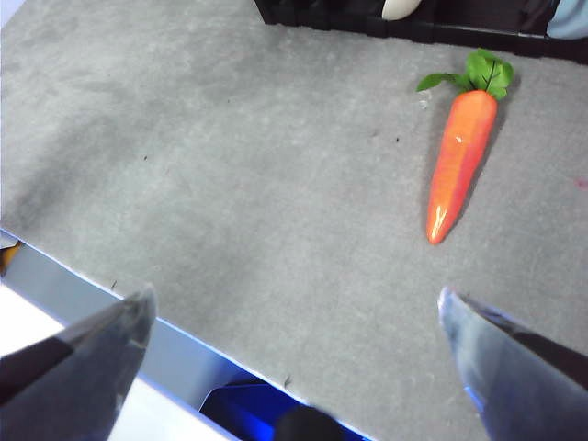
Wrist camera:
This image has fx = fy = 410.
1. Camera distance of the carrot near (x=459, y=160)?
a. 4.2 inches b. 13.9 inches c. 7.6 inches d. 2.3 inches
b. 13.9 inches
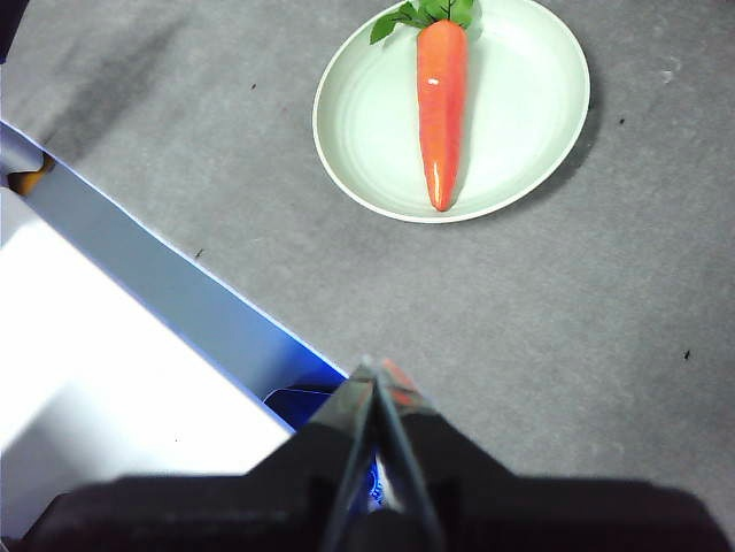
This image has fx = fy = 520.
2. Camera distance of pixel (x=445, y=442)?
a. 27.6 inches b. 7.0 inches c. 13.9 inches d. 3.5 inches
d. 3.5 inches
